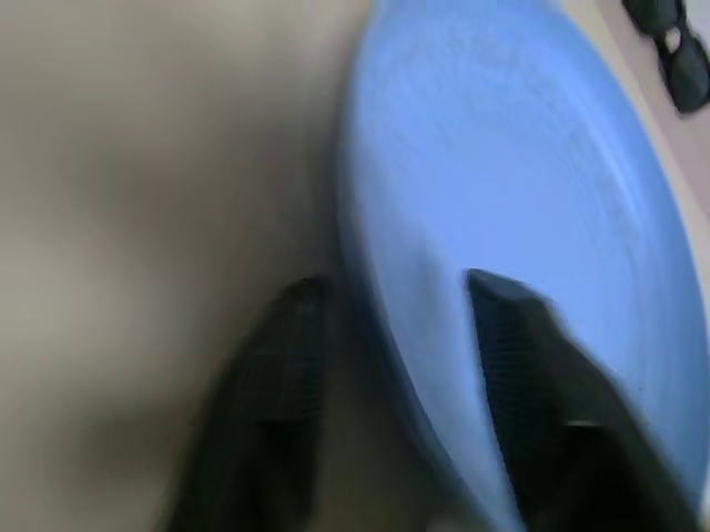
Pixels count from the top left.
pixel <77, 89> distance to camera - 0.085 m
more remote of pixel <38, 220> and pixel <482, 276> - Pixel <482, 276>
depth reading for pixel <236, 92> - 0.107 m
